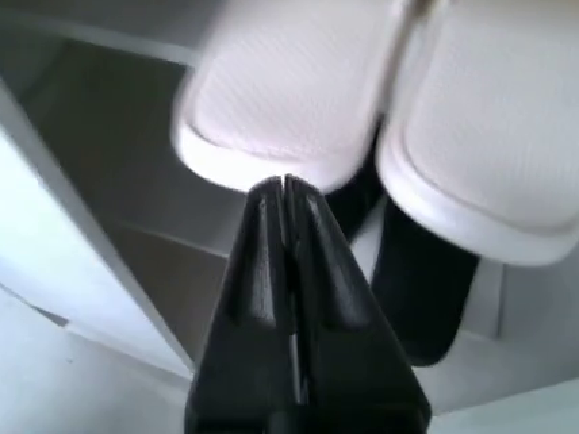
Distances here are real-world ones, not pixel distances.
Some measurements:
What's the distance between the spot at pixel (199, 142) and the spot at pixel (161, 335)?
0.347 metres
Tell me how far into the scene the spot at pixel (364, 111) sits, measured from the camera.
0.175 metres
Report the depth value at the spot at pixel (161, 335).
0.462 metres
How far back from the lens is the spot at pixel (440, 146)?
0.164 metres
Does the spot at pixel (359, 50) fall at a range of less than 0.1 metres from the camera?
nope
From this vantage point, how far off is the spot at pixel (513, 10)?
0.198 metres
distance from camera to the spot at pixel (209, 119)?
0.171 metres
